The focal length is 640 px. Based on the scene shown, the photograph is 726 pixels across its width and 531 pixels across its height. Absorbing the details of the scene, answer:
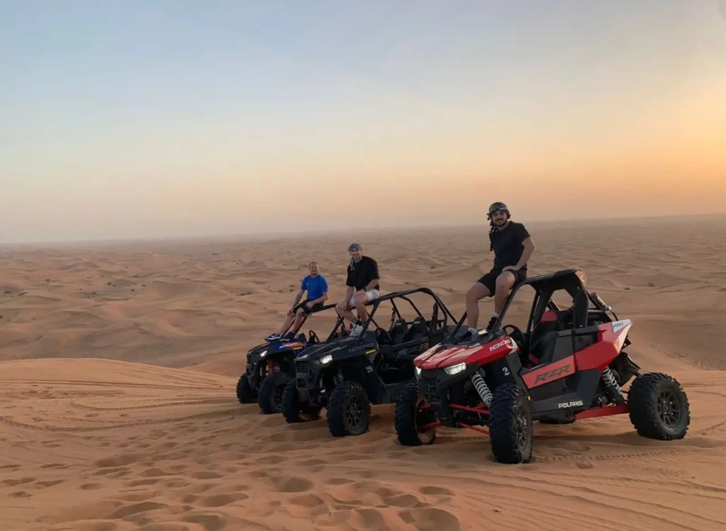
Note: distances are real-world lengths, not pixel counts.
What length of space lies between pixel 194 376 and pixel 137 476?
921 centimetres

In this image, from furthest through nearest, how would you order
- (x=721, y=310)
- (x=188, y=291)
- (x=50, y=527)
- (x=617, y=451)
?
(x=188, y=291), (x=721, y=310), (x=617, y=451), (x=50, y=527)

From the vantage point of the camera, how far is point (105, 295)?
33438 millimetres

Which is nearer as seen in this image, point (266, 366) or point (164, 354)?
point (266, 366)

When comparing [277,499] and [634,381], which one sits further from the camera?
[634,381]

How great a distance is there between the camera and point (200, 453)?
7262 millimetres

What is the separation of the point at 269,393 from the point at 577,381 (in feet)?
15.8

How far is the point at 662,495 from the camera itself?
4.67m

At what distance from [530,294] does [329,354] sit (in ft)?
61.2

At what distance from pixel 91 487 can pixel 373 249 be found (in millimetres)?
69661

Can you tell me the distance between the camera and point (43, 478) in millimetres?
6410

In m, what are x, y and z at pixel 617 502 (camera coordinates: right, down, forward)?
(1.79, 1.67, 4.50)

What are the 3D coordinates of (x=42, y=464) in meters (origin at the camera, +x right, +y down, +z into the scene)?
(-3.62, 2.24, 7.25)

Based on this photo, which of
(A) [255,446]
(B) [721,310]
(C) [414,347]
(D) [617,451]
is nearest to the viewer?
(D) [617,451]

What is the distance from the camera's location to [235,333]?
22875 millimetres

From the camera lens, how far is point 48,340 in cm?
2234

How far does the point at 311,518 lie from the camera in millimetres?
4328

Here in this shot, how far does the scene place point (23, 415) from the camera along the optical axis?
10.1 m

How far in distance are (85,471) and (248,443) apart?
1.83m

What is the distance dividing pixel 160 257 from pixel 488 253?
3797 centimetres

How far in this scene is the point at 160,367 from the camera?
54.0 feet

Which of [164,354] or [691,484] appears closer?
[691,484]

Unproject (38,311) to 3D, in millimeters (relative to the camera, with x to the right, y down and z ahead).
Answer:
(-13742, 1952, 27172)
